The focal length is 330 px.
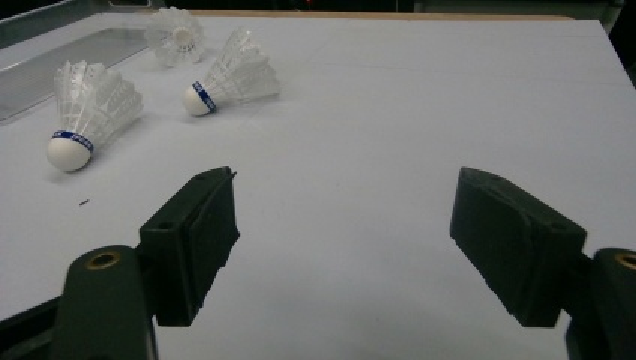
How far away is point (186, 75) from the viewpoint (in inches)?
13.83

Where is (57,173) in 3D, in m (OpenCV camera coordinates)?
(-0.190, -0.005, 0.237)

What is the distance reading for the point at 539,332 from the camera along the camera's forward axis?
12.7 cm

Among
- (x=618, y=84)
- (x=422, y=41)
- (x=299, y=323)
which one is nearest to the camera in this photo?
(x=299, y=323)

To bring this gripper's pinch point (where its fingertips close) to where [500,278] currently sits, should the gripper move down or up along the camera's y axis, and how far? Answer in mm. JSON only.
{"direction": "down", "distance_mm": 17}

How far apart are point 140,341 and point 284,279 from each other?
111 mm

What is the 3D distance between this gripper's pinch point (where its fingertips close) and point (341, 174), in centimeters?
9.5

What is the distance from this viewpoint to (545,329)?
12.7cm

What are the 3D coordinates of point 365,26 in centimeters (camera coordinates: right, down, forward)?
(6.2, -20.0, 42.3)

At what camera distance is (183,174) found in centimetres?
22.2

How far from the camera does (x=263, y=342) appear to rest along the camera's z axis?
5.25 inches

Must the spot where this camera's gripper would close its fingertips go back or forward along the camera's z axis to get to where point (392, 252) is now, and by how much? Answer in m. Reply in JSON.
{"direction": "forward", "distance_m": 0.048}

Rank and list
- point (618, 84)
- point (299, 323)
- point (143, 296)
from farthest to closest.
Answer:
point (618, 84) → point (299, 323) → point (143, 296)

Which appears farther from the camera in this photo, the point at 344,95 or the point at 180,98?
the point at 180,98

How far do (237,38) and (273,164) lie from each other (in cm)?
11.9

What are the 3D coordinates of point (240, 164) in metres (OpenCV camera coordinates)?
(-0.053, -0.011, 0.224)

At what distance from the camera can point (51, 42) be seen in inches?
19.36

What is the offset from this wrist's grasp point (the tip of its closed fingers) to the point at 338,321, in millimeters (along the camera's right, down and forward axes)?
(0, 53, 25)

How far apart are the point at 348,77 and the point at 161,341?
259mm

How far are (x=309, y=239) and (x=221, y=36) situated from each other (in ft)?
1.223

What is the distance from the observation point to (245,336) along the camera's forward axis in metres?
0.136

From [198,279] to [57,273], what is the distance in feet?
0.487

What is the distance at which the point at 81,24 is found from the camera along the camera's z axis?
554 millimetres

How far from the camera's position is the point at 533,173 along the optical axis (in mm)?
193

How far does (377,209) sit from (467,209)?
9.5cm

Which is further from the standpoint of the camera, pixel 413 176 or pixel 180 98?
pixel 180 98

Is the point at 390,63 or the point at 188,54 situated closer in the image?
the point at 390,63
